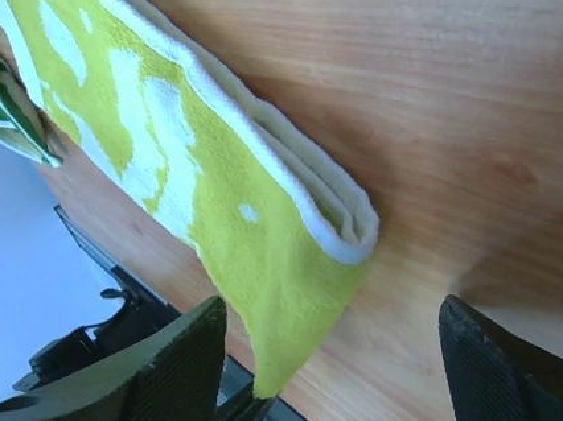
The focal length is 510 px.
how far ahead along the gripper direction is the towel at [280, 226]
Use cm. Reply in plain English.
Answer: Along the tool axis, the towel at [280, 226] sits beyond the tool tip by 2.8 centimetres.
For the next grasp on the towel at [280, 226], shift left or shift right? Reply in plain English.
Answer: To line up with the towel at [280, 226], the gripper must shift left.
